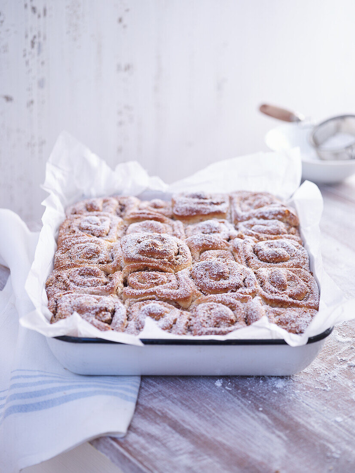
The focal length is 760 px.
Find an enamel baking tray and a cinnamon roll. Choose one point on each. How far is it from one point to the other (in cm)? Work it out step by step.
Enamel baking tray: pixel (186, 356), depth ~ 71.4 cm
Cinnamon roll: pixel (90, 309), depth ~ 74.4 cm
Offset across the image ~ 10.4 cm
Depth offset = 74.4 - 71.4 = 3.0 cm
Total distance = sqrt(offset across the image**2 + depth offset**2) = sqrt(10.4**2 + 3.0**2) = 10.8 cm
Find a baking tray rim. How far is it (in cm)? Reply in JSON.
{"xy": [190, 343], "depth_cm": 69.2}
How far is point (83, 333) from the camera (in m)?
0.701
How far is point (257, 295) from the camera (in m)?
0.787
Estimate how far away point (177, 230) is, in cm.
92.5
